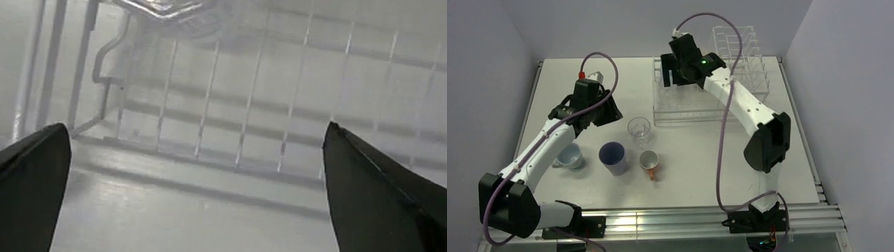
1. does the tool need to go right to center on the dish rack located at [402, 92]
Yes.
